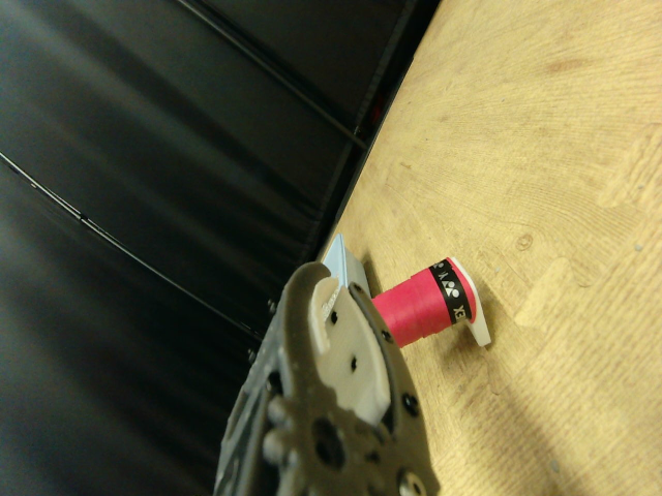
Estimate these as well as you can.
**Question:** Can you tell how far the point at (460, 389) is from the camera, in inches? Digits only.
**Answer:** 5.8

**Question:** Depth estimate for the point at (76, 184), please. I need it in inches. Digits only.
**Answer:** 28.2

**Question:** closer one? the point at (628, 337) / the point at (142, 135)
**Answer:** point at (628, 337)

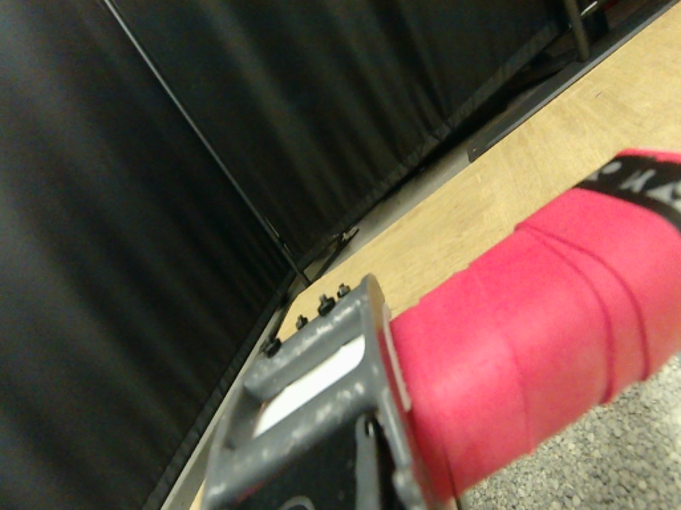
**Question:** Can you tell how far the point at (97, 198) is from the camera, in inches? Digits only.
**Answer:** 21.9

**Question:** Depth estimate for the point at (348, 98), please. I need it in inches. Digits only.
**Answer:** 23.1

